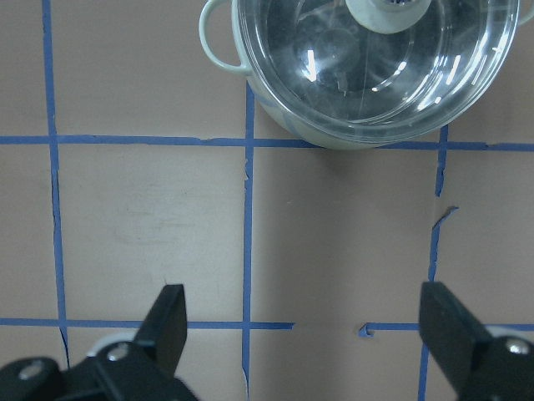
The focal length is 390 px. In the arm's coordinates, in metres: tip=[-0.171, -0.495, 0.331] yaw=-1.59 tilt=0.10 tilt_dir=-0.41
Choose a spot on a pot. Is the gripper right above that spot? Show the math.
Pot: pixel (359, 79)
Going straight down, the gripper lands at: (279, 200)
Offset right in the picture ≈ 0.090 m
Offset up in the picture ≈ 0.138 m
Picture right, in the arm's axes = (cos(yaw), sin(yaw)) = (cos(-1.59), sin(-1.59)) = (-0.019, -1.000)
Picture up, in the arm's axes = (-sin(yaw), cos(yaw)) = (1.000, -0.019)
Move = offset right × picture right + offset up × picture up = 0.090 × (-0.019, -1.000) + 0.138 × (1.000, -0.019) = (0.136, -0.093) m
Target = tip + move = (-0.171, -0.495) + (0.136, -0.093) = (-0.035, -0.588) m
Distance to move = √(0.136² + (-0.093)²) = 0.165 m
Lined up (within 0.02 m)? 0.165 ≥ 0.02, so no
